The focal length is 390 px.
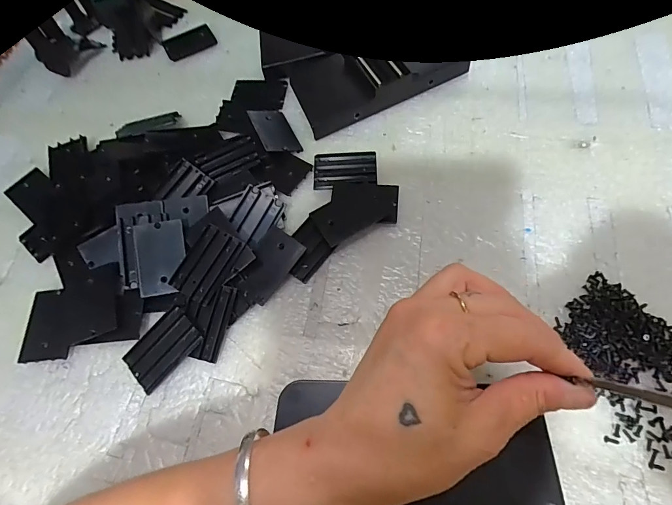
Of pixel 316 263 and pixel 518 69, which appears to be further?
pixel 518 69

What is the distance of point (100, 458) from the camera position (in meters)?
0.255

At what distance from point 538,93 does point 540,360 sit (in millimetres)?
296

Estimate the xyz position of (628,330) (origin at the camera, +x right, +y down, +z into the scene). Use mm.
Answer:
(197, 52, 260)

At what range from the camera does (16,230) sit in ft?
1.060

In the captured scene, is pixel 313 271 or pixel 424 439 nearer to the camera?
pixel 424 439

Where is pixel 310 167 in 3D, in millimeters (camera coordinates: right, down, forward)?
(-23, -75, 339)

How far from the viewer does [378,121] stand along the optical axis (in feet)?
1.186

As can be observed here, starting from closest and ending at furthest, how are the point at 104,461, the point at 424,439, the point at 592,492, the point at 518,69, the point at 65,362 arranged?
the point at 424,439, the point at 592,492, the point at 104,461, the point at 65,362, the point at 518,69

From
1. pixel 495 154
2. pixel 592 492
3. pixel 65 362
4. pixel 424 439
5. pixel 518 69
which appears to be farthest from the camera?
pixel 518 69

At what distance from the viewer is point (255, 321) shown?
0.288 m

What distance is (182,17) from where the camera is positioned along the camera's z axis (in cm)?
45.2

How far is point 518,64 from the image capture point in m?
0.378

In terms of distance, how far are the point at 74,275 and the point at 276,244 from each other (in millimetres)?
164

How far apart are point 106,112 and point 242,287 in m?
0.246

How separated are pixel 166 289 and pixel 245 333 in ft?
0.224

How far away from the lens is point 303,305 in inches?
11.46

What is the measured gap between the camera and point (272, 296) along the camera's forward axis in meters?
0.292

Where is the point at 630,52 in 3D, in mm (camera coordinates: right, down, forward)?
(281, -190, 369)

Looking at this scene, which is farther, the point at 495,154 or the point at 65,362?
the point at 495,154

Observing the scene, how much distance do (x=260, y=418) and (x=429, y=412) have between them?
147 mm

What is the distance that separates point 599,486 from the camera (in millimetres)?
228

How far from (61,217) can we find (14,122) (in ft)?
0.538
